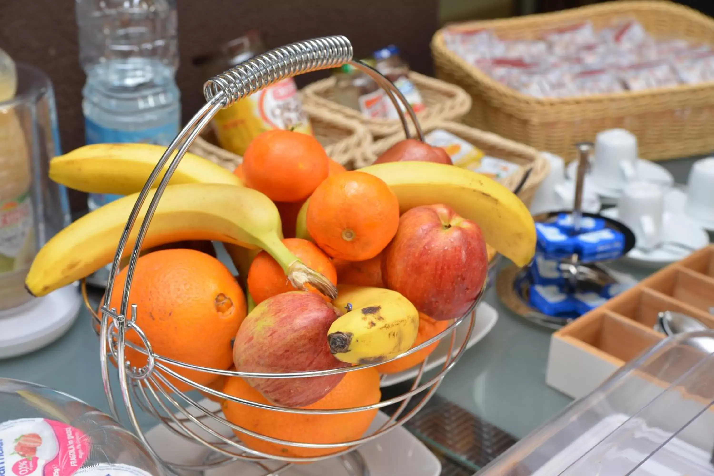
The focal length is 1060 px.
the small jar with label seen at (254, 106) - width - 8.4 cm
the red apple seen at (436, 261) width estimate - 6.7 cm
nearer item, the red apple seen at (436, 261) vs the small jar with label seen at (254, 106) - the red apple
